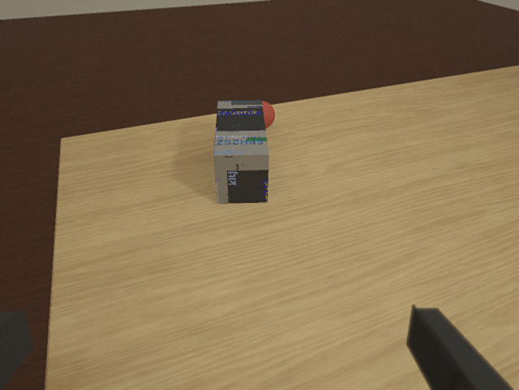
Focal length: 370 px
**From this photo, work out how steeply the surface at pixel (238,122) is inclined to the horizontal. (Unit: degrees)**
0

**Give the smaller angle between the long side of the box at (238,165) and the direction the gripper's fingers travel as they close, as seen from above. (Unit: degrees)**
88

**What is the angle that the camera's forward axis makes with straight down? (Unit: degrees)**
52

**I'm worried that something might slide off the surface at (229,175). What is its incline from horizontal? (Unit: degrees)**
90

